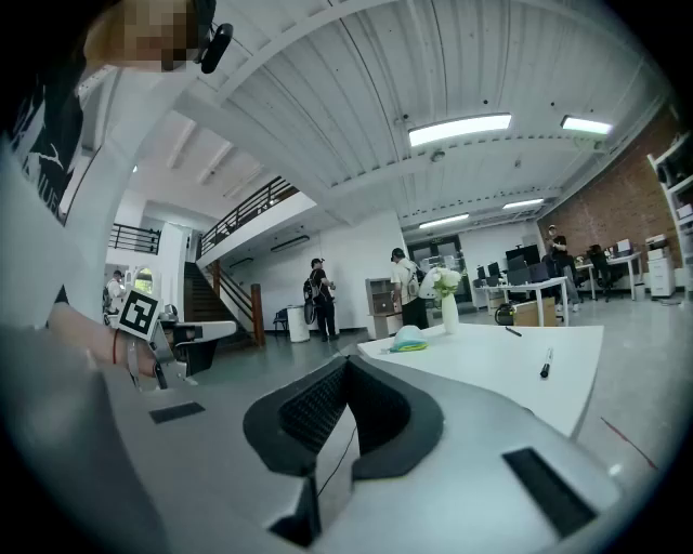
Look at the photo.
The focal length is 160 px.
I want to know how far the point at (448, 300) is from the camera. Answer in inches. About 27.9 in
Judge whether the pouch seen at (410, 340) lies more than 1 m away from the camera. No
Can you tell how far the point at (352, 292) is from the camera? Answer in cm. About 366.2 cm
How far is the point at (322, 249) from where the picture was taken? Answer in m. About 4.014 m
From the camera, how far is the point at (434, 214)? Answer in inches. About 148.3 in
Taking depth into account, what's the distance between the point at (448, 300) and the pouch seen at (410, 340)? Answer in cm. About 28.7 cm
